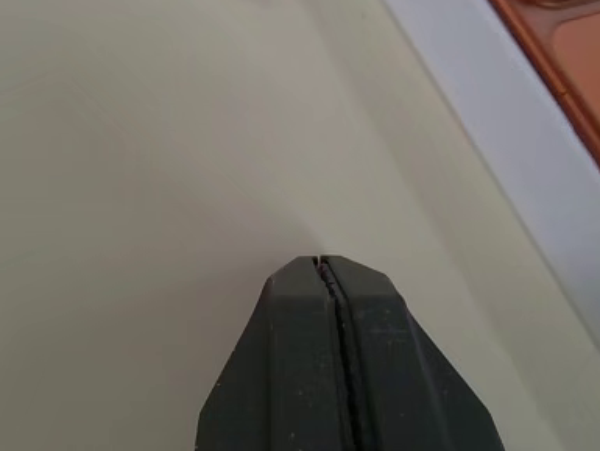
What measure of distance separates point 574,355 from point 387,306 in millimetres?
67

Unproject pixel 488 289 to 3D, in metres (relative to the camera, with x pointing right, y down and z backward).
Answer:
(0.036, 0.012, -0.121)

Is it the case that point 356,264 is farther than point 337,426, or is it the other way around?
point 356,264

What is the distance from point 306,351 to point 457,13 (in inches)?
3.61

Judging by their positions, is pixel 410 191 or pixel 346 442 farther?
pixel 410 191

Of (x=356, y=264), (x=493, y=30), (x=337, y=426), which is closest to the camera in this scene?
(x=337, y=426)

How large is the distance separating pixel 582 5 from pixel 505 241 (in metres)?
0.052

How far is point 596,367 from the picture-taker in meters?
0.123

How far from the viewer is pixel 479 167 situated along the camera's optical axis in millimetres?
134

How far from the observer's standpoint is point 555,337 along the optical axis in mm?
123

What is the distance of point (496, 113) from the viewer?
129 mm

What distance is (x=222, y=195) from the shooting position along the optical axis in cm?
10.8

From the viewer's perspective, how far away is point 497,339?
11.7 cm

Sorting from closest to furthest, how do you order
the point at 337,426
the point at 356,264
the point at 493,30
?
the point at 337,426 < the point at 356,264 < the point at 493,30

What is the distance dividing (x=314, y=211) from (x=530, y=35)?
0.180 feet

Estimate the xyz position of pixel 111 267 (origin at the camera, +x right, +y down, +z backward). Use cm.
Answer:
(-3.0, 0.7, -9.6)

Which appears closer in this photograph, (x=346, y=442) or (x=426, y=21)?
(x=346, y=442)

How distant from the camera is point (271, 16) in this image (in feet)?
0.428

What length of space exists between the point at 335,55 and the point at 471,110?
31mm

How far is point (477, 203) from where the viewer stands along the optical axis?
12.9 centimetres

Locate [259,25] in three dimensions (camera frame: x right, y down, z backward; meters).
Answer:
(-0.009, -0.042, -0.128)

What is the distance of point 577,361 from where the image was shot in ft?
0.401

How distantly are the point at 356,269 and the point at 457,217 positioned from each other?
4.7 centimetres
